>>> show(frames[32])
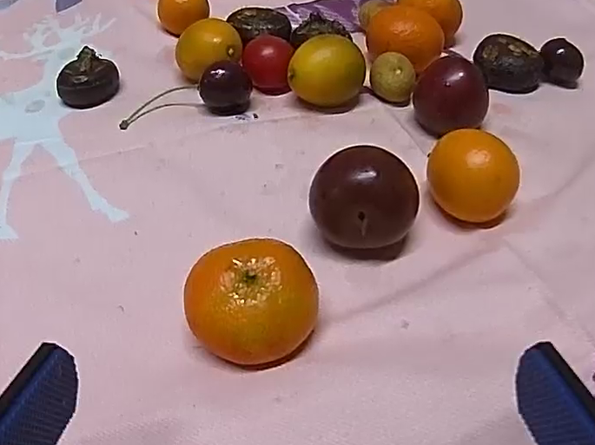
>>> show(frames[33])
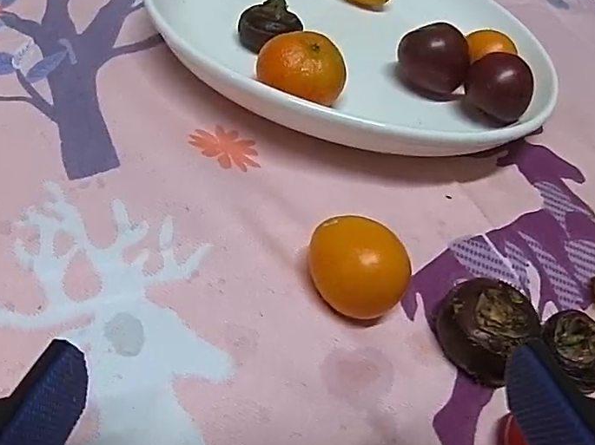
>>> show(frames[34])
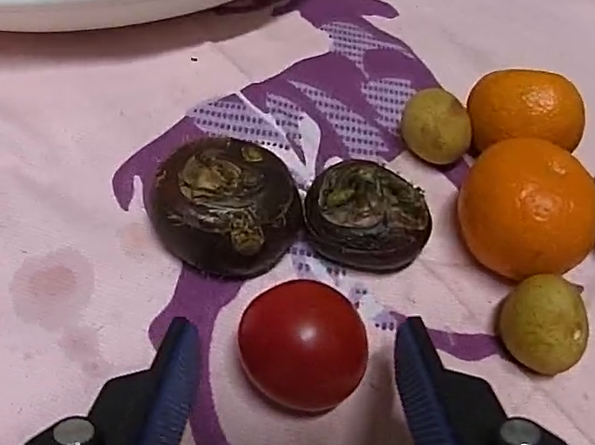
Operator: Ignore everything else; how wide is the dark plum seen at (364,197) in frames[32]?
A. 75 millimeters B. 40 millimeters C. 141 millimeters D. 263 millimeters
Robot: B
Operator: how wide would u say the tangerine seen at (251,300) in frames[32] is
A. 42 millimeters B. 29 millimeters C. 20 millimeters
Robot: A
